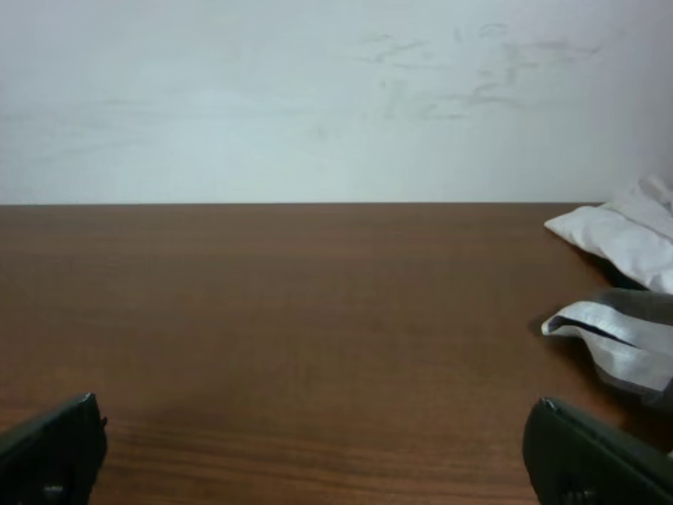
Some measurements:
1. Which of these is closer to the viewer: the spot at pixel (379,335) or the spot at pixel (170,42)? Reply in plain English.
The spot at pixel (379,335) is closer.
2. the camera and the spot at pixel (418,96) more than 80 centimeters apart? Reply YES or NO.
NO
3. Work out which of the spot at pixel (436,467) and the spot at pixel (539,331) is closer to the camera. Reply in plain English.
That's the spot at pixel (436,467).
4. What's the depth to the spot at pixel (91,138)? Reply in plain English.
Roughly 61.0 centimeters from the viewpoint.
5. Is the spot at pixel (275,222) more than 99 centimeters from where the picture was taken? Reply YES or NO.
NO
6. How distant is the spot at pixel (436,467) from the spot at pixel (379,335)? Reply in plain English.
Just about 12.5 centimeters.
